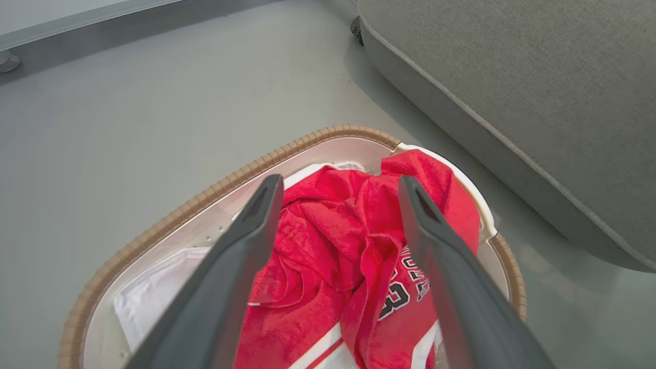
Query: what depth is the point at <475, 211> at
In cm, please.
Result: I'd estimate 22.5cm.
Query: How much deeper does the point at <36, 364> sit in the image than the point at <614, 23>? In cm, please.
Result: 4.6cm, approximately.
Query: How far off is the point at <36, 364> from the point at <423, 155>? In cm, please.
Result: Approximately 40.7cm.
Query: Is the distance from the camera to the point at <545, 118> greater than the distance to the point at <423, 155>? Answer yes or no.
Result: Yes
